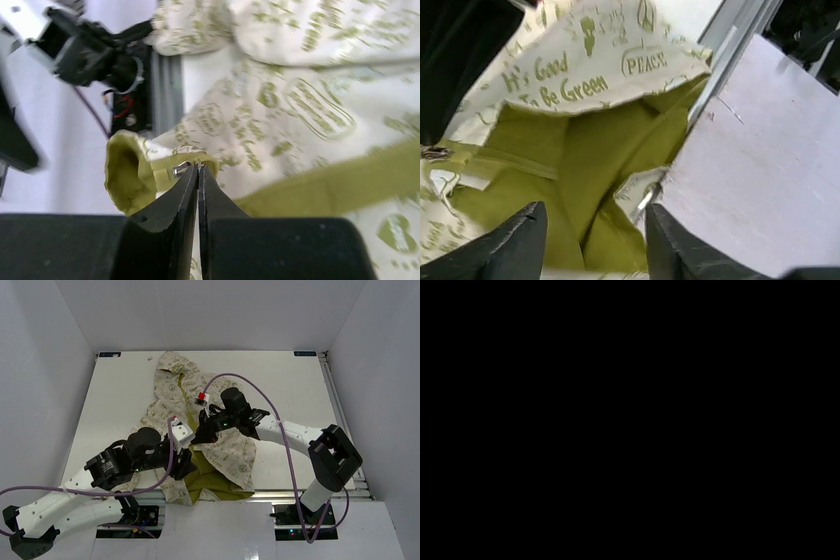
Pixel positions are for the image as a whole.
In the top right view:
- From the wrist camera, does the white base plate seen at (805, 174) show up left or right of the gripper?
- Right
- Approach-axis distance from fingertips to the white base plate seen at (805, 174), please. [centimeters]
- 17.0 centimeters
